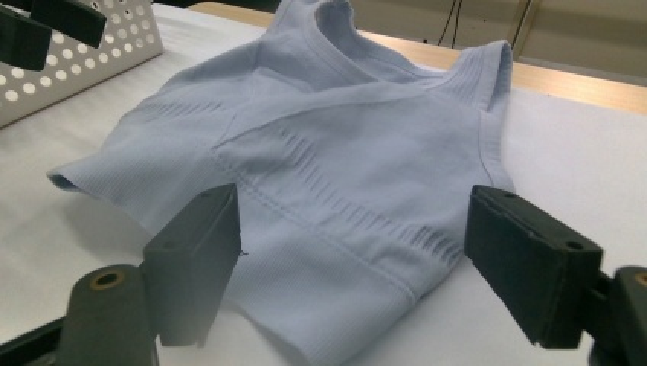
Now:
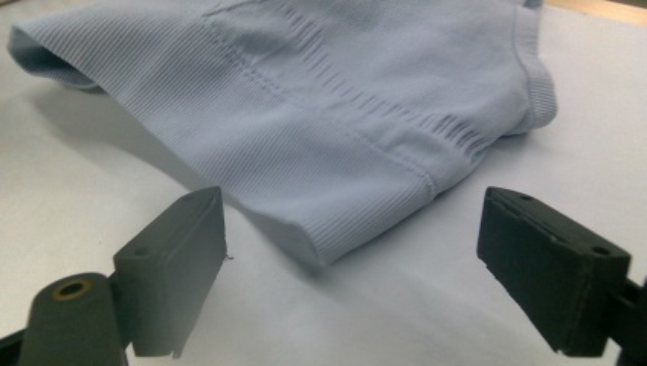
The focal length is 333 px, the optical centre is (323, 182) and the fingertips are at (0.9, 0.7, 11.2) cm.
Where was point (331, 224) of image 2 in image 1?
[326, 344]
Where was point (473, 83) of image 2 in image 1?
[446, 189]
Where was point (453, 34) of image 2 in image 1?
[428, 143]
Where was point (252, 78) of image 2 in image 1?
[254, 196]
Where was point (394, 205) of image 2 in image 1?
[379, 320]
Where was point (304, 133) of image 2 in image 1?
[301, 250]
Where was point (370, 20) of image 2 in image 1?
[355, 130]
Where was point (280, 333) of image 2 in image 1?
out of view
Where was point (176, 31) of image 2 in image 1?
[190, 165]
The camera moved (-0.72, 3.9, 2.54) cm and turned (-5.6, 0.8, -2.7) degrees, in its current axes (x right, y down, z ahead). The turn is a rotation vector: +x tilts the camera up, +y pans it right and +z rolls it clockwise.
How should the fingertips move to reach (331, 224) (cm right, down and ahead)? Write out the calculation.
Match in image 1: (326, 344)
Lens distortion: small
Without the rotation = (326, 344) rotated by (5.6, -0.8, 2.7) degrees = (315, 305)
Disparity in y = 305 - 224 = 81 px
Pixels from centre = 305 - 182 = 123 px
Depth = (focal length · move down - pixels from centre · move ahead) / disparity = (333 · 3.9 - 123 · 2.54) / 81 = (1298.7 - 312.42) / 81 = 986.28 / 81 = 12.2 cm
Right of the camera = (x - centre x) · depth / focal length = (331 - 323) · 12.2 / 333 = 0.3 cm
Down from the camera = (y - centre y) · depth / focal length = (224 - 182) · 12.2 / 333 = 1.5 cm
From the fingertips = (right, down, depth) - fingertips = (0.3, 1.5, 12.2) - (0.9, 0.7, 11.2) = (-0.6, 0.8, 1.0) cm
If I closed now, would that point be between the fingertips? maybe
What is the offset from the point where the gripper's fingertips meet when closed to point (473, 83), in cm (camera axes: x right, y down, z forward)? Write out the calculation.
Match in image 1: (446, 189)
Lens distortion: small
Without the rotation = (446, 189) rotated by (5.6, -0.8, 2.7) degrees = (441, 162)
Disparity in y = 162 - 83 = 79 px
Pixels from centre = 162 - 182 = -20 px
Depth = (focal length · move down - pixels from centre · move ahead) / disparity = (333 · 3.9 - (-20) · 2.54) / 79 = (1298.7 - (-50.8)) / 79 = 1349.5 / 79 = 17.1 cm
Right of the camera ≈ 7.8 cm
Down from the camera ≈ -5.2 cm
From the fingertips = (right, down, depth) - fingertips = (7.8, -5.2, 17.1) - (0.9, 0.7, 11.2) = (6.9, -5.9, 5.9) cm
If I closed now, would that point be between the fingertips? no
